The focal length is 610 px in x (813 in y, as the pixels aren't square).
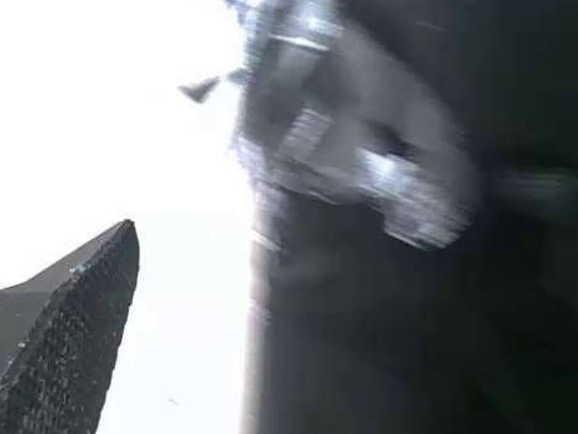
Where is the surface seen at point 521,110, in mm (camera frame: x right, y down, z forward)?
(48, -17, 122)

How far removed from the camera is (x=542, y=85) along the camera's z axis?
119 millimetres

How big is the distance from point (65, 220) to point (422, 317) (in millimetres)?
259

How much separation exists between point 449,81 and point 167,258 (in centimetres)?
20.0

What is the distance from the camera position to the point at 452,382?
0.14 metres

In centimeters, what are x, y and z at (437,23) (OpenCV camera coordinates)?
(3.1, -3.0, 12.3)

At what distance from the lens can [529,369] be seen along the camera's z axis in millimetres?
134

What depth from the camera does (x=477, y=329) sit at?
0.14 metres

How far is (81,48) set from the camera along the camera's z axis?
289mm

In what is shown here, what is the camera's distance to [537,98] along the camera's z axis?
120mm

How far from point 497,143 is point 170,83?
0.17 meters

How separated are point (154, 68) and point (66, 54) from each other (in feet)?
0.18

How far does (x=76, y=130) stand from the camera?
0.32m

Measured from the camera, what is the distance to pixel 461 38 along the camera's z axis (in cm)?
12.2

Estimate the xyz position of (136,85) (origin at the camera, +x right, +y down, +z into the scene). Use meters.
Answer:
(-0.068, -0.044, 0.278)

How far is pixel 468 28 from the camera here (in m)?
0.12
